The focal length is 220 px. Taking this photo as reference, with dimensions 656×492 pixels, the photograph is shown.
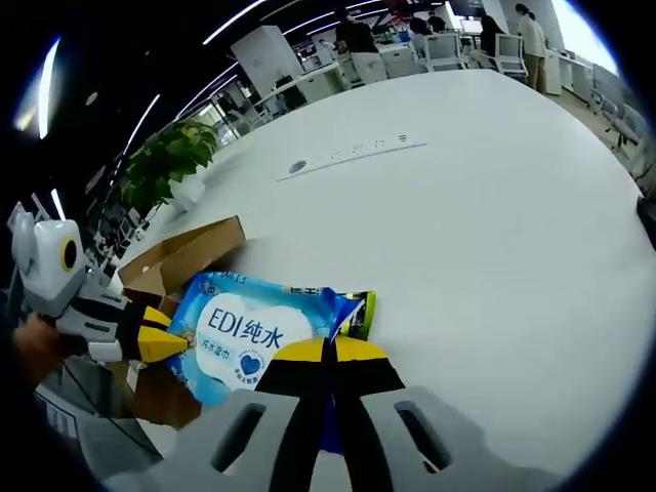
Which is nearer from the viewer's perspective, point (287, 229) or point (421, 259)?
point (421, 259)

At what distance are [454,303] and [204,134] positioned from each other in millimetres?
778

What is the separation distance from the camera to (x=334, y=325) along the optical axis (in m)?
0.119

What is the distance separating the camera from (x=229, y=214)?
424 mm

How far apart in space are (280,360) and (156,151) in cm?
66.9

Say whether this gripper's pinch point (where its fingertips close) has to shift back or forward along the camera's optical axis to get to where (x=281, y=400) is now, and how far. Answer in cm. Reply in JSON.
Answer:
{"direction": "back", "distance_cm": 6.9}

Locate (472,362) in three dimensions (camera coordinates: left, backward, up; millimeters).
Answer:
(-106, -116, -89)

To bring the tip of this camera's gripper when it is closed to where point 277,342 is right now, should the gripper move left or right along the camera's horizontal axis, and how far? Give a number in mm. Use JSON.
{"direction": "left", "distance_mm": 45}

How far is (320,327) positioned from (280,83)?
533.9 centimetres

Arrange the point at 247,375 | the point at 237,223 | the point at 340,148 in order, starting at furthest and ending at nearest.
the point at 340,148, the point at 237,223, the point at 247,375

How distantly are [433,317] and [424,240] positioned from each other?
78 millimetres

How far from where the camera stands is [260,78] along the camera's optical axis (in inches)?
155.74

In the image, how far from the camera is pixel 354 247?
9.12 inches

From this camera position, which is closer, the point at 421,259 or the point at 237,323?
the point at 237,323

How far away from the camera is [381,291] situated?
187 mm

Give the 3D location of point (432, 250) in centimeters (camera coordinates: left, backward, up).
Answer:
(-9.8, -18.9, -0.8)

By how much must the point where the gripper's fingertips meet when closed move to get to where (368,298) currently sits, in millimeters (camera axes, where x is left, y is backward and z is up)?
(-23, -52, 7)

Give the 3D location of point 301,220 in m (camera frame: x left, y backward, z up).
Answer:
(0.038, -0.299, 0.030)

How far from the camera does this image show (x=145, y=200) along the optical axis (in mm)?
497

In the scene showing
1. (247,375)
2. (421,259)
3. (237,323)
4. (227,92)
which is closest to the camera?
(247,375)

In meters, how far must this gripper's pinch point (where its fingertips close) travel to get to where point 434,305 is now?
0.081

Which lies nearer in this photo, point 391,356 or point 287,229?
point 391,356

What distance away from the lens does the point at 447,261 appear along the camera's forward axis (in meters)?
0.175

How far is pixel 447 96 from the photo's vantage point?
38.0 centimetres

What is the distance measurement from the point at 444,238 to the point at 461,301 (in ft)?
0.221

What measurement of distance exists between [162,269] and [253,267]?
0.130m

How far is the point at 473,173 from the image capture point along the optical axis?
0.219m
